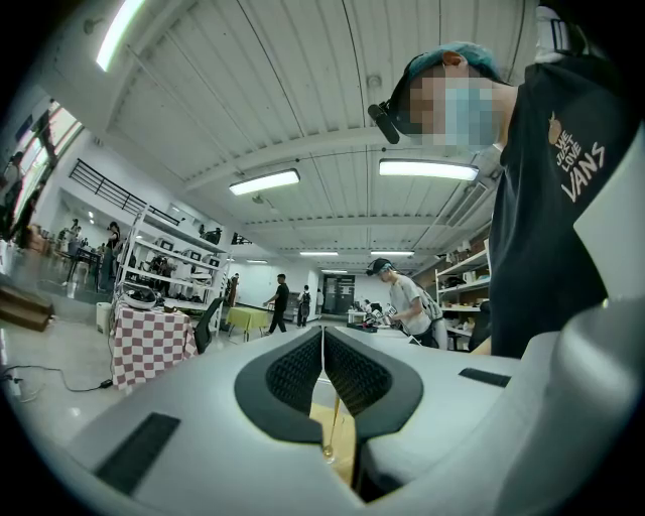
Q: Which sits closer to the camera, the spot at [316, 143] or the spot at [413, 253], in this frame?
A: spot at [316, 143]
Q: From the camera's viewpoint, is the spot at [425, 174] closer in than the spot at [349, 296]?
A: yes
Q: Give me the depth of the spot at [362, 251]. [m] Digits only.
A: 4.91
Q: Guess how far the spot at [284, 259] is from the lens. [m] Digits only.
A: 5.58
